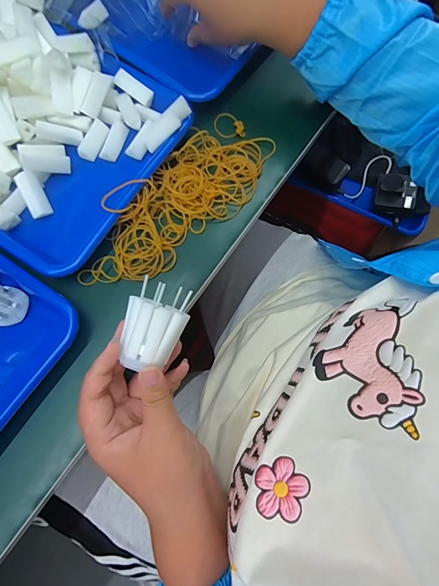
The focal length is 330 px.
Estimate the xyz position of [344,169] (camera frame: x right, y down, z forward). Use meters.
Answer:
(0.246, -0.242, 0.640)

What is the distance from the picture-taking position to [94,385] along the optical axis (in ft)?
0.811

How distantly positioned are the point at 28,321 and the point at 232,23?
36.4 cm

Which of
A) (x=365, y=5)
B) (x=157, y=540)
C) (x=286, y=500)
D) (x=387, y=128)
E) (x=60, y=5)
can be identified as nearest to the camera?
(x=286, y=500)

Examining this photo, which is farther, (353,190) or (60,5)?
(353,190)

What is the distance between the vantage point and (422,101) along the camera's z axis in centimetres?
31.1

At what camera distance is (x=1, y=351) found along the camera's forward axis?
0.320 m

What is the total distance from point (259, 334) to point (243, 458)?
0.511 feet

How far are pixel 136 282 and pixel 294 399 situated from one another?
20.1 centimetres

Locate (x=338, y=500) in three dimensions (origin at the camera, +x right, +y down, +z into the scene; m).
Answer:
(0.070, 0.122, 0.192)

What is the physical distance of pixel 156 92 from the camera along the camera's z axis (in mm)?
375

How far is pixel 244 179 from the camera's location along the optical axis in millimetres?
370

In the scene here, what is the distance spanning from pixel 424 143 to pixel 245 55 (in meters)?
0.233

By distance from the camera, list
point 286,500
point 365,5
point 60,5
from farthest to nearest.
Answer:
point 60,5, point 365,5, point 286,500

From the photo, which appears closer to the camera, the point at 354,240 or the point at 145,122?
the point at 145,122

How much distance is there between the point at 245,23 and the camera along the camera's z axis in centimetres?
32.8

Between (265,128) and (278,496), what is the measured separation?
1.299 feet

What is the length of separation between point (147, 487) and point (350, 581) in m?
0.147

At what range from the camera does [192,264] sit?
0.359m

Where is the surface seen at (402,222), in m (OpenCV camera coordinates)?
(0.357, -0.137, 0.637)

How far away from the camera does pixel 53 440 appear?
0.988 feet

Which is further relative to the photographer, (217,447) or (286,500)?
(217,447)

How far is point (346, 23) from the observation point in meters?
0.298
